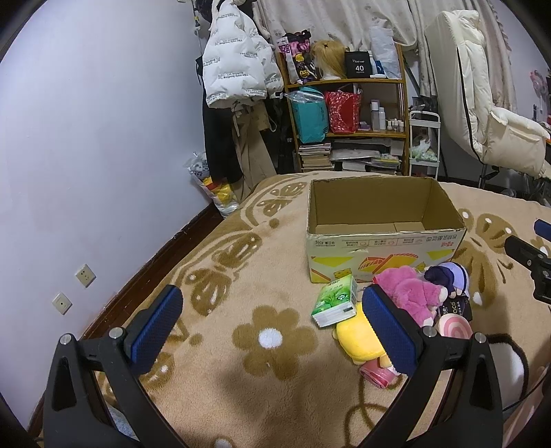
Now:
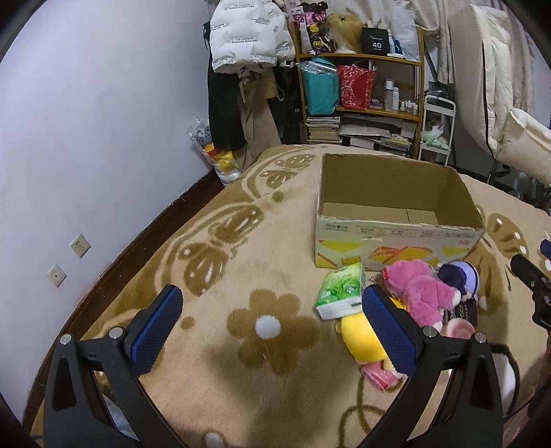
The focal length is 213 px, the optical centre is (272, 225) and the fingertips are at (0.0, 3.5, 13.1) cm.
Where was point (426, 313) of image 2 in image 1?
[414, 311]
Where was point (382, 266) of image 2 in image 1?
[372, 276]
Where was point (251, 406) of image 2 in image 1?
[258, 412]
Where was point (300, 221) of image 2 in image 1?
[296, 244]
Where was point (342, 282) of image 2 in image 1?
[335, 292]
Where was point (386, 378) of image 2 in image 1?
[385, 376]
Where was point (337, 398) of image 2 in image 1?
[339, 399]
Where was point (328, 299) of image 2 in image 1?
[322, 307]
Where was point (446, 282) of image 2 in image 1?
[432, 282]
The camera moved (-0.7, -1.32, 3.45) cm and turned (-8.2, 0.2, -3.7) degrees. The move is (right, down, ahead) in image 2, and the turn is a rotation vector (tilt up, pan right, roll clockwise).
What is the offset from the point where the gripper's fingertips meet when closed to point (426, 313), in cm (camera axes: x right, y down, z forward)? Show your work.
Match in image 1: (414, 311)
Lens distortion: noticeable, but triangulation still works here
Corrected for the turn = (414, 311) rotated by (8.2, -0.2, 3.7) degrees = (402, 285)
Disparity in y = 285 - 313 = -28 px
Pixels from centre = 285 - 225 = 60 px
Depth = (focal length · move down - pixels from centre · move ahead) / disparity = (213 · (-1.32) - 60 · 3.45) / (-28) = (-281.16 - 207) / (-28) = -488.16 / (-28) = 17.4 cm
Right of the camera ≈ 16.9 cm
Down from the camera ≈ 9.7 cm
Offset = (right, down, depth) - fingertips = (16.9, 9.7, 17.4) - (0.0, 3.5, 13.1) = (16.9, 6.2, 4.3) cm
Between the fingers? no
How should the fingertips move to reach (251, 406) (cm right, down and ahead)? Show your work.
Match in image 1: (258, 412)
Lens distortion: noticeable, but triangulation still works here
Corrected for the turn = (258, 412) rotated by (8.2, -0.2, 3.7) degrees = (249, 363)
Disparity in y = 363 - 406 = -43 px
Pixels from centre = 363 - 225 = 138 px
Depth = (focal length · move down - pixels from centre · move ahead) / disparity = (213 · (-1.32) - 138 · 3.45) / (-43) = (-281.16 - 476.1) / (-43) = -757.26 / (-43) = 17.6 cm
Right of the camera ≈ -2.4 cm
Down from the camera ≈ 20.6 cm
Offset = (right, down, depth) - fingertips = (-2.4, 20.6, 17.6) - (0.0, 3.5, 13.1) = (-2.4, 17.1, 4.5) cm
Between the fingers? no
